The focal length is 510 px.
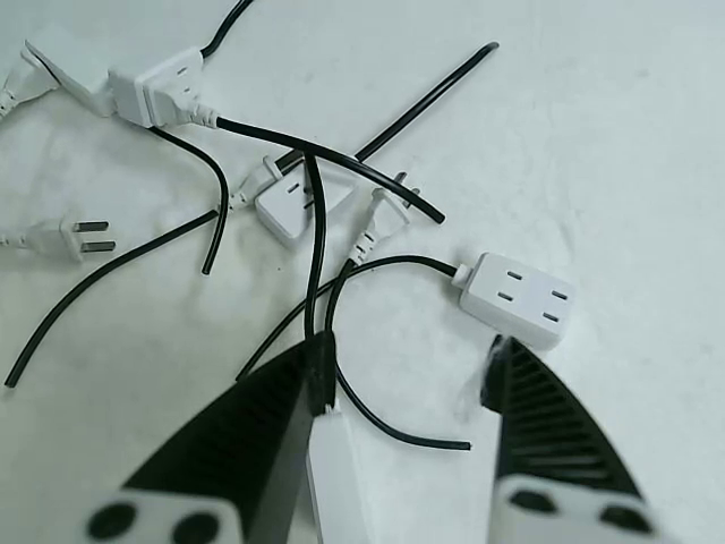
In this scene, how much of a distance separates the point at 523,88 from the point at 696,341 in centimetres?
15.7

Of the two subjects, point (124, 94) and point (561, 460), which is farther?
point (124, 94)

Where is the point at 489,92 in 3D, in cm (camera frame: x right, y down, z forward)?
(7.4, -9.6, 28.8)

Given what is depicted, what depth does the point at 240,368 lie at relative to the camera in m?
0.239

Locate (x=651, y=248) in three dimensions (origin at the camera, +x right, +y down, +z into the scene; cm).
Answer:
(14.7, -0.8, 25.7)

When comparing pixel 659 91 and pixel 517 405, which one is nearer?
pixel 517 405

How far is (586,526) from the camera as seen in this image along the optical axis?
0.233ft

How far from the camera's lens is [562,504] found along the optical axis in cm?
7.5

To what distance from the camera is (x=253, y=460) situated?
8.8cm

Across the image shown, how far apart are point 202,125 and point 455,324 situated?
0.158m

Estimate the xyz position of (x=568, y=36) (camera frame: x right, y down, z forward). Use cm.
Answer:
(12.3, -13.3, 30.1)

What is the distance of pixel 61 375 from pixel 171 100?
139 mm

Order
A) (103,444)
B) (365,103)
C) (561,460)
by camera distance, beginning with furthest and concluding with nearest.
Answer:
1. (365,103)
2. (103,444)
3. (561,460)

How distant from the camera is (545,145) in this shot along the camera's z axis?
27.7 cm

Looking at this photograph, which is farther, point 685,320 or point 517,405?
point 685,320

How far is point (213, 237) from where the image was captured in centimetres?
25.1

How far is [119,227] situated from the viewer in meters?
0.264

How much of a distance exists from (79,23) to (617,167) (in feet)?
1.053

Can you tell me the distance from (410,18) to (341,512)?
0.265 meters

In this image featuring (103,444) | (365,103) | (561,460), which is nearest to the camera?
(561,460)

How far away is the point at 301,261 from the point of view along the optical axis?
25.6cm

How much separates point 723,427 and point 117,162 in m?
0.322

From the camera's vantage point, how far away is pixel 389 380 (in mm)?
236
